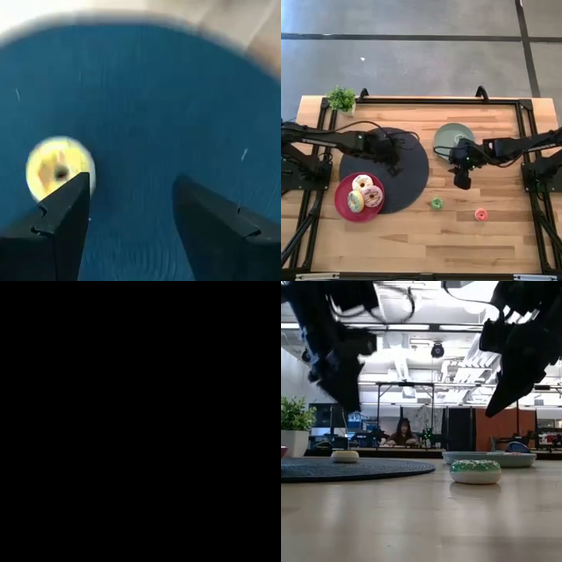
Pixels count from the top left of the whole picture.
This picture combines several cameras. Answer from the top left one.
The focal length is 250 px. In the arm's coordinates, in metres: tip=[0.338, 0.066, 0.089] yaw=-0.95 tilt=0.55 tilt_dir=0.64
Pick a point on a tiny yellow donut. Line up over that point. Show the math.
Tiny yellow donut: at (56, 165)
Going straight down, the gripper lands at: (126, 189)
Offset right in the picture ≈ -0.052 m
Offset up in the picture ≈ 0.017 m
Picture right, in the arm's axes = (cos(yaw), sin(yaw)) = (cos(-0.95), sin(-0.95)) = (0.582, -0.813)
Picture up, in the arm's axes = (-sin(yaw), cos(yaw)) = (0.813, 0.582)
Move = offset right × picture right + offset up × picture up = -0.052 × (0.582, -0.813) + 0.017 × (0.813, 0.582) = (-0.016, 0.052) m
New position = tip + move = (0.338, 0.066) + (-0.016, 0.052) = (0.322, 0.118) m
Distance to move = √((-0.016)² + 0.052²) = 0.054 m
Already lined up (within 0.02 m)? 0.054 ≥ 0.02, so no
